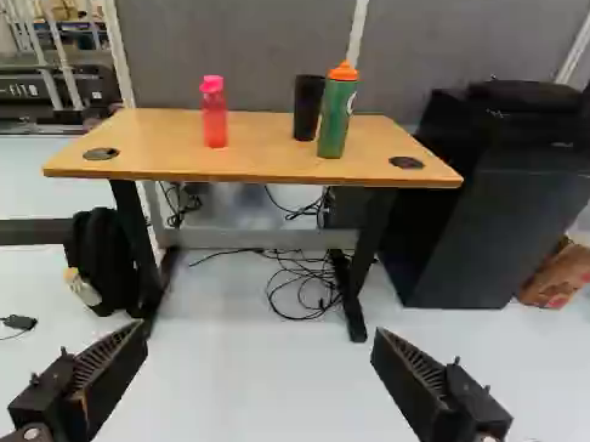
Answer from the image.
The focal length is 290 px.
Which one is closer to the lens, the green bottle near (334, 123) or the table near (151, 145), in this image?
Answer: The green bottle.
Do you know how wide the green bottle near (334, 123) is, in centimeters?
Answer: 7.8 cm.
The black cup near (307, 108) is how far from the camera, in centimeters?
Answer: 82.8 cm.
